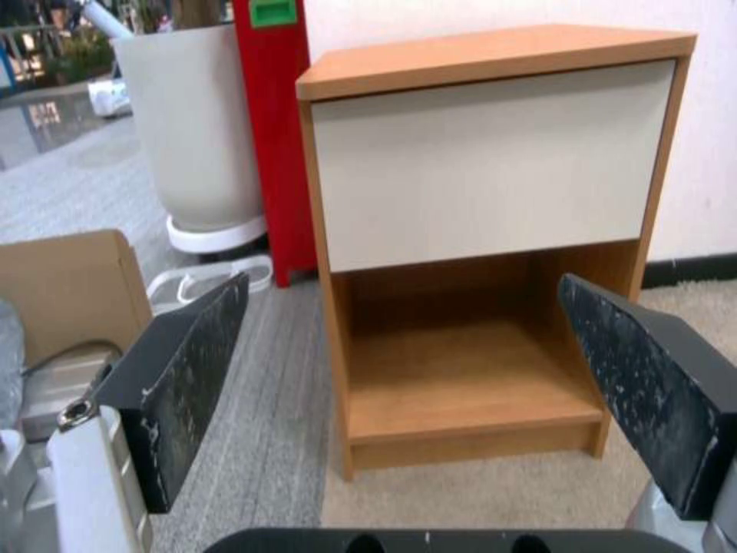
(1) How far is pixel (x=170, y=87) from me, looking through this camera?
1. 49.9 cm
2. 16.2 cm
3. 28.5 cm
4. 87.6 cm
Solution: 4
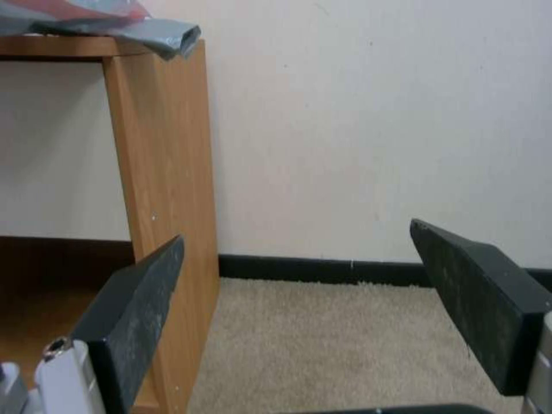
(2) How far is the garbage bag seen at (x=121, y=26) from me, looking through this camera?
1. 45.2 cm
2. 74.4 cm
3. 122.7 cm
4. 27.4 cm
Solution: 4
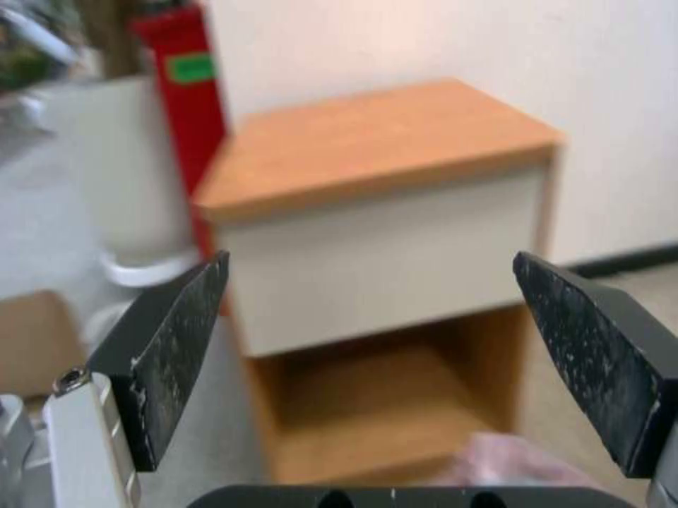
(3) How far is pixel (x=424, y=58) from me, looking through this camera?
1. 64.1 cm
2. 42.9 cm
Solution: 1
